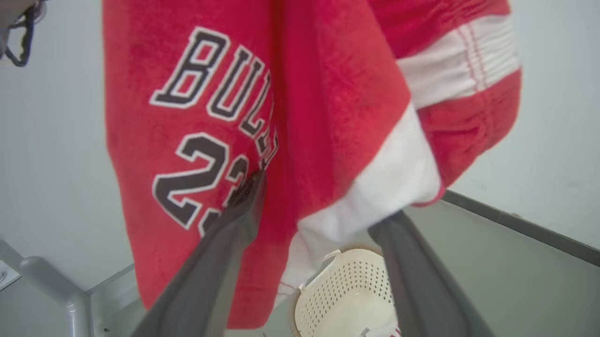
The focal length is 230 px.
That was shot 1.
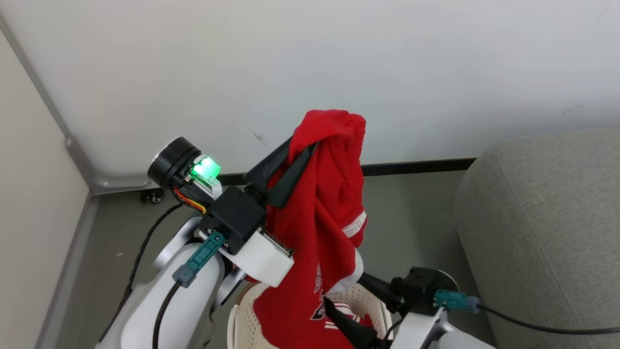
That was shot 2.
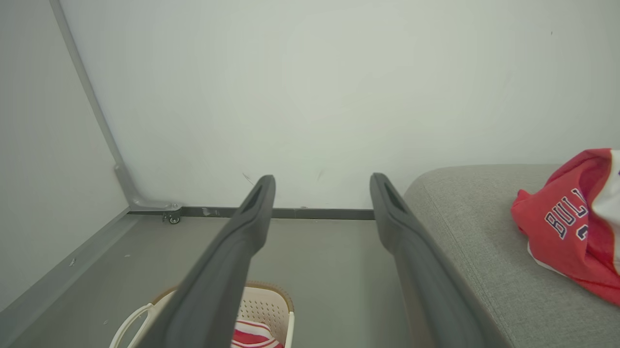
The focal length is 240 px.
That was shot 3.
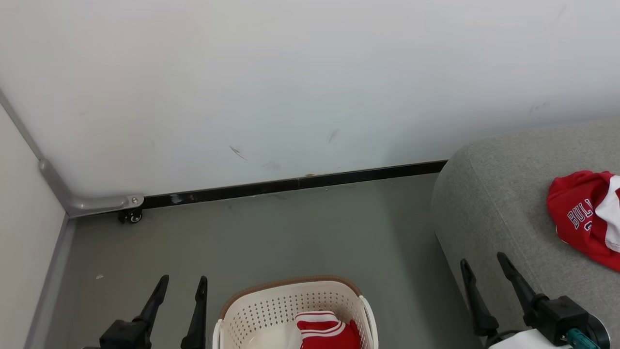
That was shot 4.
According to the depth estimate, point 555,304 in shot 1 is 0.485 metres from the camera.
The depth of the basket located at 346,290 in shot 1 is 0.549 metres.
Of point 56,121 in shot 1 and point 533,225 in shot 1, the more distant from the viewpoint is point 533,225 in shot 1.
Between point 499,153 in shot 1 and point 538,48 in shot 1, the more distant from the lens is point 499,153 in shot 1.
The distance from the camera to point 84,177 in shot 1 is 0.498 metres.
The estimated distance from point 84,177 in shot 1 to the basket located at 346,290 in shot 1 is 0.641 metres.
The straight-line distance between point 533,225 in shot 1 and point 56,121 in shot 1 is 1.107 metres.
